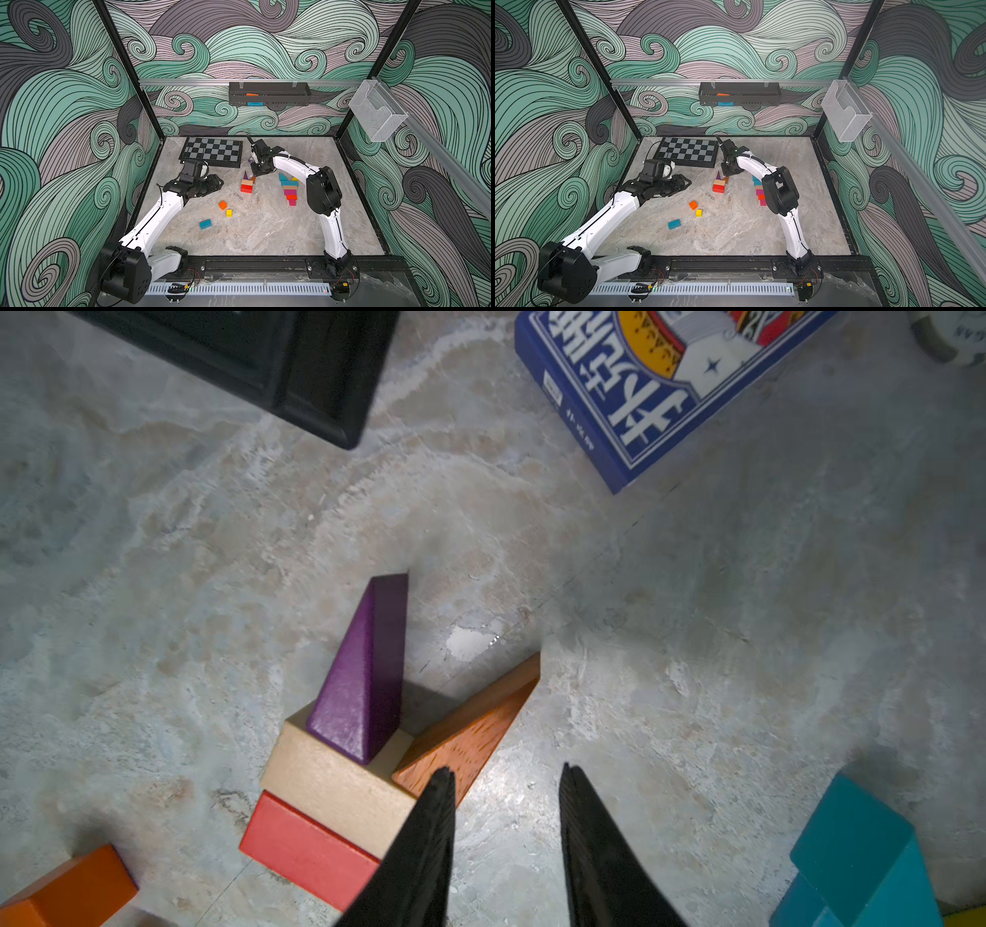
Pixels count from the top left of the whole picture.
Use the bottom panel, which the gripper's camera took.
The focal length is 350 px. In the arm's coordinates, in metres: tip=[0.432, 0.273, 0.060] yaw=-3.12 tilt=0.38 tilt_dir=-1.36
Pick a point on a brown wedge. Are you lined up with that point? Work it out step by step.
Brown wedge: at (469, 727)
Where the gripper would land: (512, 732)
Error right in the picture ≈ -0.014 m
Error up in the picture ≈ 0.011 m
Picture right, in the arm's axes = (cos(yaw), sin(yaw)) = (cos(-3.12), sin(-3.12)) = (-1.000, -0.022)
Picture up, in the arm's axes = (-sin(yaw), cos(yaw)) = (0.022, -1.000)
Move = error right × picture right + error up × picture up = -0.014 × (-1.000, -0.022) + 0.011 × (0.022, -1.000) = (0.014, -0.011) m
Target = tip + move = (0.432, 0.273) + (0.014, -0.011) = (0.446, 0.262) m
Distance to move = √(0.014² + (-0.011)²) = 0.018 m
Lined up (within 0.02 m)? 0.018 < 0.02, so yes
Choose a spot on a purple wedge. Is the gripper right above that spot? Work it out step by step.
Purple wedge: at (364, 678)
Where the gripper would land: (512, 732)
Error right in the picture ≈ -0.052 m
Error up in the picture ≈ 0.027 m
Picture right, in the arm's axes = (cos(yaw), sin(yaw)) = (cos(-3.12), sin(-3.12)) = (-1.000, -0.022)
Picture up, in the arm's axes = (-sin(yaw), cos(yaw)) = (0.022, -1.000)
Move = error right × picture right + error up × picture up = -0.052 × (-1.000, -0.022) + 0.027 × (0.022, -1.000) = (0.053, -0.026) m
Target = tip + move = (0.432, 0.273) + (0.053, -0.026) = (0.485, 0.247) m
Distance to move = √(0.053² + (-0.026)²) = 0.059 m
Lined up (within 0.02 m)? 0.059 ≥ 0.02, so no
